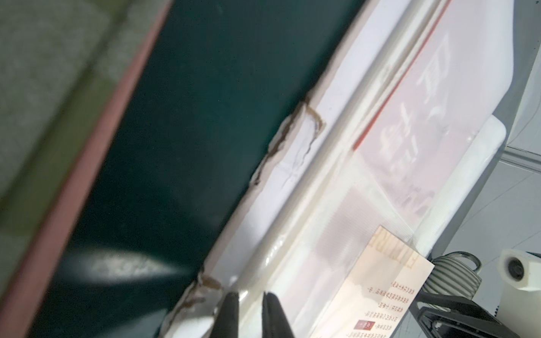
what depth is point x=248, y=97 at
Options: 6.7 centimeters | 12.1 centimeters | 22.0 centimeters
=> 6.7 centimeters
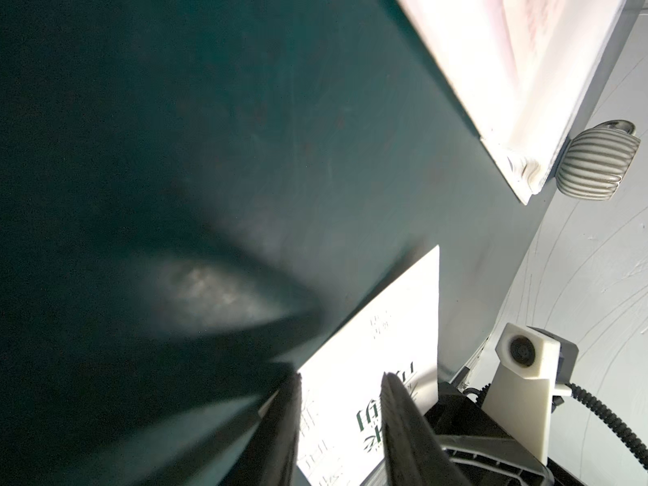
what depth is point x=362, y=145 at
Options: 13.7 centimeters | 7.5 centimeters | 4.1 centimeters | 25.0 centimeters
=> 7.5 centimeters
